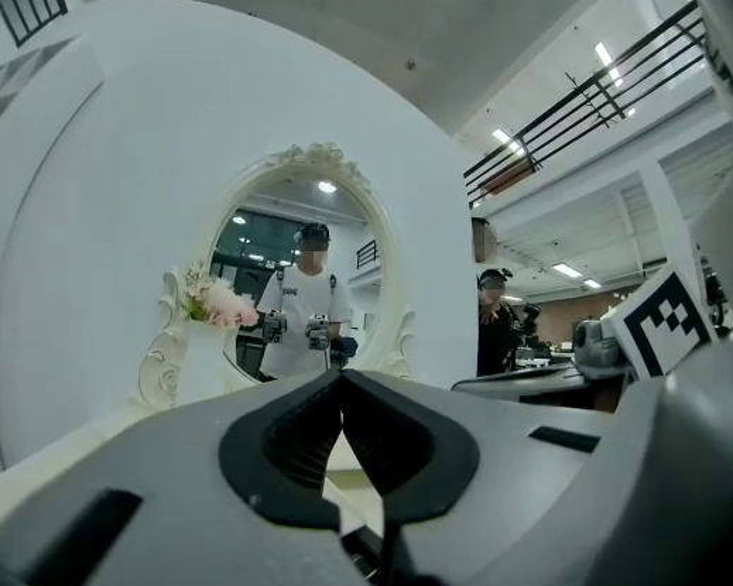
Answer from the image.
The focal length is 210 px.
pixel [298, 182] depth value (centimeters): 50.7
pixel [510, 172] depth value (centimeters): 265.5
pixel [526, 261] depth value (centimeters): 393.9
